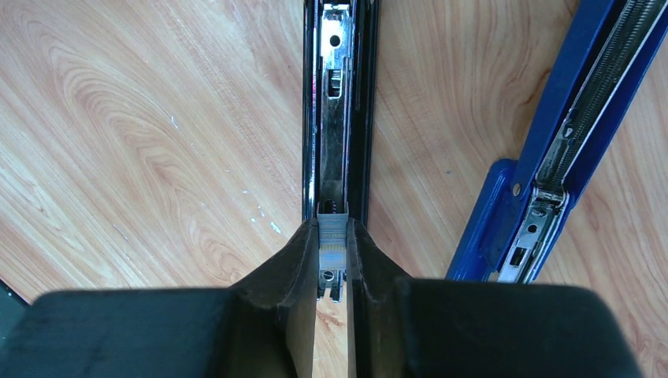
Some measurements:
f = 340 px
The spot at pixel [194, 38] sits 16 centimeters from the camera.
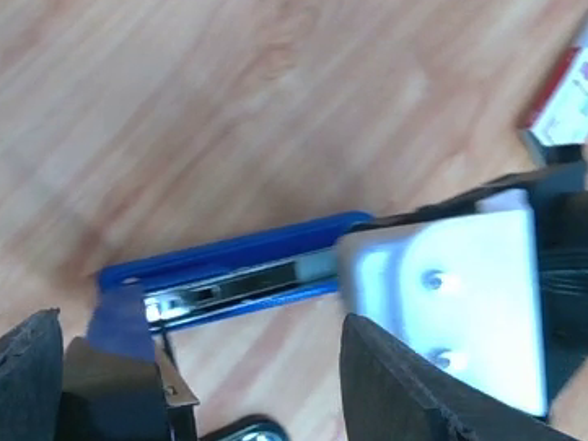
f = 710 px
The spot at pixel [347, 75] sits 36 centimeters from the camera.
